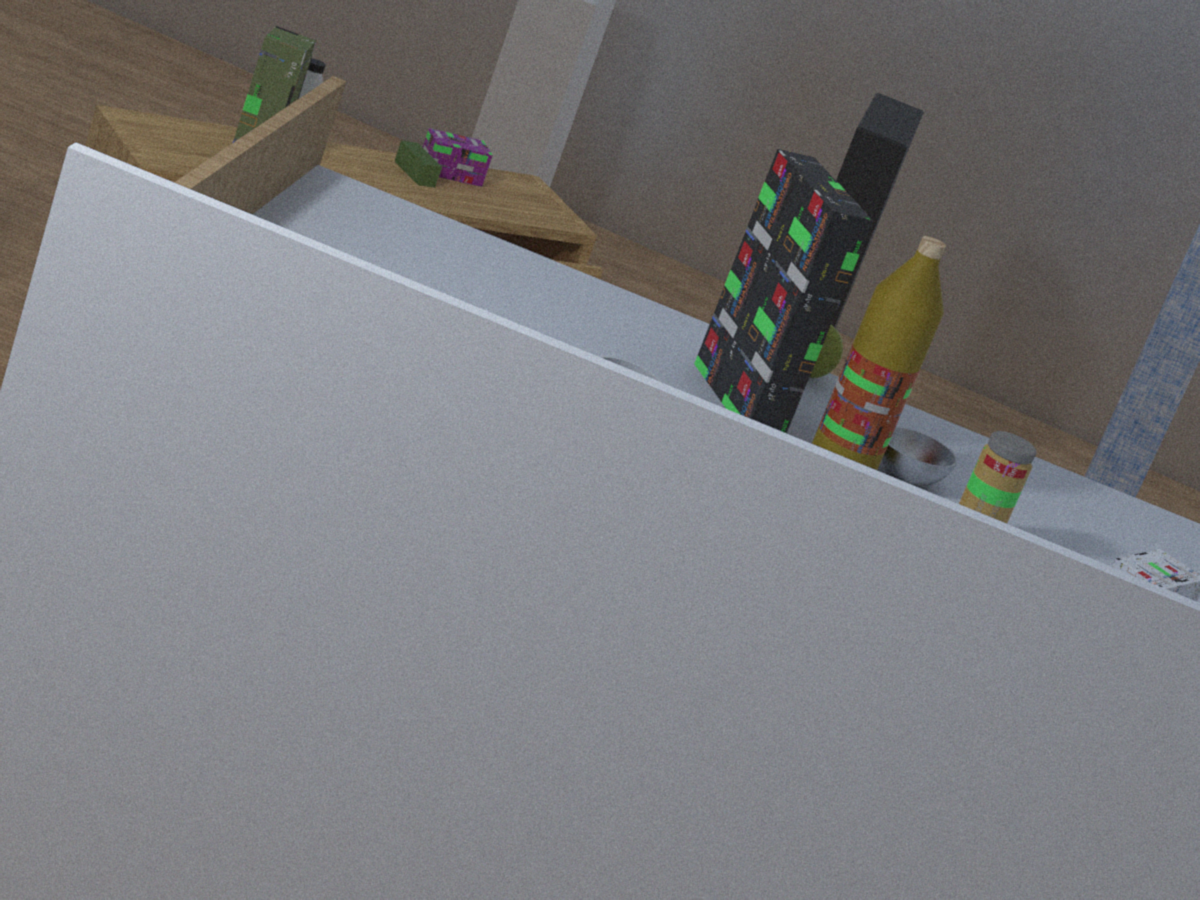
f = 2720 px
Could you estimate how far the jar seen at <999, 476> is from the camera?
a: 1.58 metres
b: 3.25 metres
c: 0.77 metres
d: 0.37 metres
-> b
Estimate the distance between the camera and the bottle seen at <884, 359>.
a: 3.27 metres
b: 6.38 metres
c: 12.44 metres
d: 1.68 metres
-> a
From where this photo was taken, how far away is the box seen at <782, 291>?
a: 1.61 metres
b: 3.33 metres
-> b
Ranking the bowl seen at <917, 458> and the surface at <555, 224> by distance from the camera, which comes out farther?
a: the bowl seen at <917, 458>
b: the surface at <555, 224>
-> b
